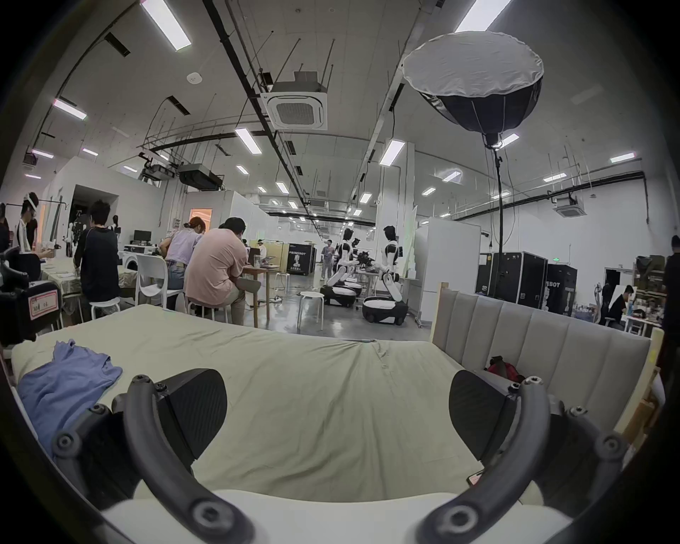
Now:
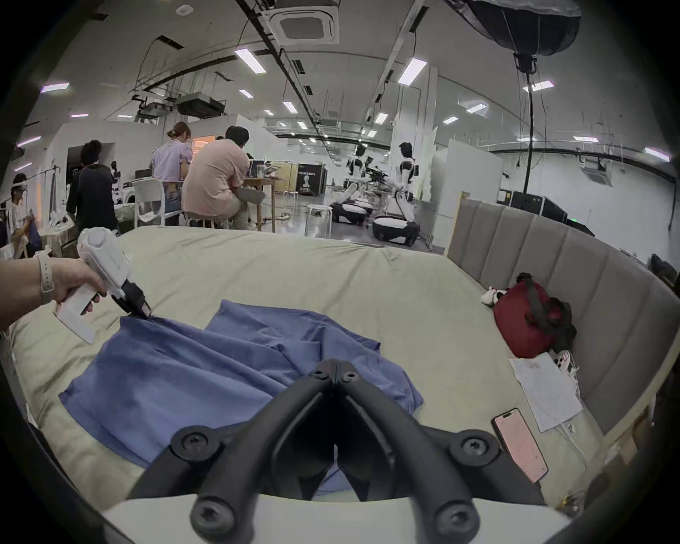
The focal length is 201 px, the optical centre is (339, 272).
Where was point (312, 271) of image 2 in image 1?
[314, 375]
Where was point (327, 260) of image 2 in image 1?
[325, 362]
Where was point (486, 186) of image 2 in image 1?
[465, 259]
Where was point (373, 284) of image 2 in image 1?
[367, 384]
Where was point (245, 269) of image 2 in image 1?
[257, 374]
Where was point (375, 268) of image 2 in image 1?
[368, 367]
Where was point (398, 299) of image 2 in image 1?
[388, 396]
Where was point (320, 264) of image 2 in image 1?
[320, 367]
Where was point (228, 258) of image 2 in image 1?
[239, 359]
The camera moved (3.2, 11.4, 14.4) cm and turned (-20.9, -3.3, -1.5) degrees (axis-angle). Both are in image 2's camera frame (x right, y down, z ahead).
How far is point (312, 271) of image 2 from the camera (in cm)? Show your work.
In image 1: (314, 375)
Lens distortion: too large to triangulate
Depth by eye: about 63.5 cm
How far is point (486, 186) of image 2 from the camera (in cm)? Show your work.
In image 1: (465, 259)
Lens distortion: too large to triangulate
Depth by eye: about 222.4 cm
